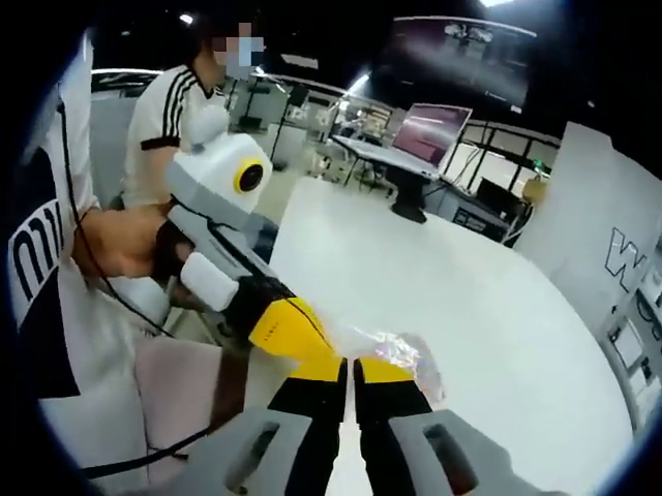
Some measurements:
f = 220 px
Input: distance from camera to the monitor located at (425, 136)?
Output: From the look of it, the monitor located at (425, 136) is 23.6 inches from the camera.
Input: What depth would a depth sensor at the camera report for the bag located at (401, 357)?
Output: The estimated depth of the bag located at (401, 357) from the camera is 7.3 inches.
Input: distance camera the white table located at (487, 301)
Output: From the look of it, the white table located at (487, 301) is 12.9 inches from the camera.
Input: Any idea how far the point at (493, 163) is from the point at (487, 402)?
Output: The direct distance between the point at (493, 163) and the point at (487, 402) works out to 175.7 inches.
